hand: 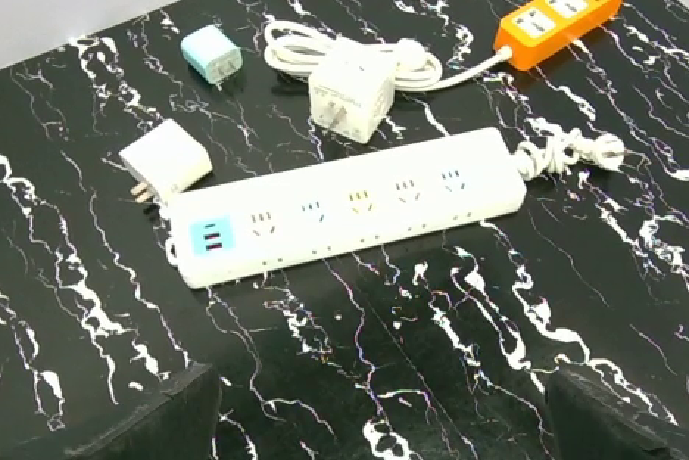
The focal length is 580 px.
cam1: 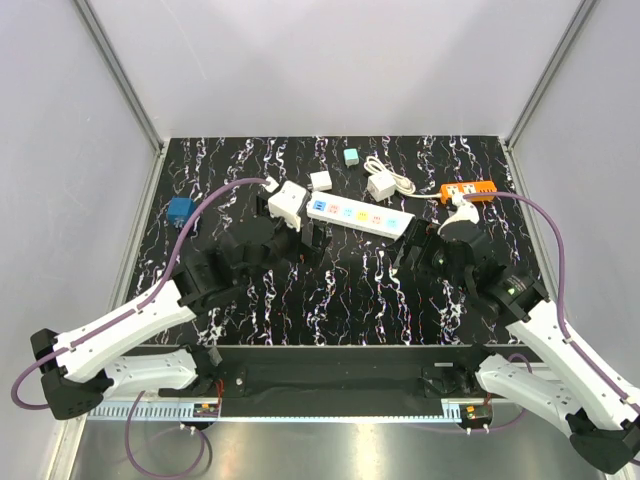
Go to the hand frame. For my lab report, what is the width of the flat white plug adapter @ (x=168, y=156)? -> 6.1 centimeters.
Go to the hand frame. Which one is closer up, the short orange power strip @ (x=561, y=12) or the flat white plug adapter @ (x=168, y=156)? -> The flat white plug adapter.
